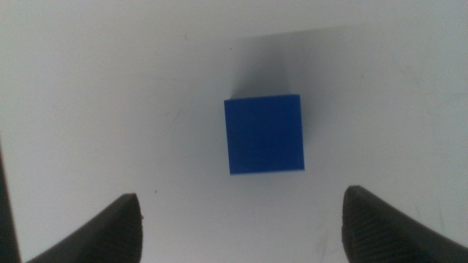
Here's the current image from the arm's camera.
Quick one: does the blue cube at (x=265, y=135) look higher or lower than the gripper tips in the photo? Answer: higher
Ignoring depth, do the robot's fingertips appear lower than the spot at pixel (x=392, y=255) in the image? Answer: no
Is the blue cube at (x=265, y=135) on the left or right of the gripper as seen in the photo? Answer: right
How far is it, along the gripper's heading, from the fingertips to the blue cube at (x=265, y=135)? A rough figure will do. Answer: about 0.08 metres
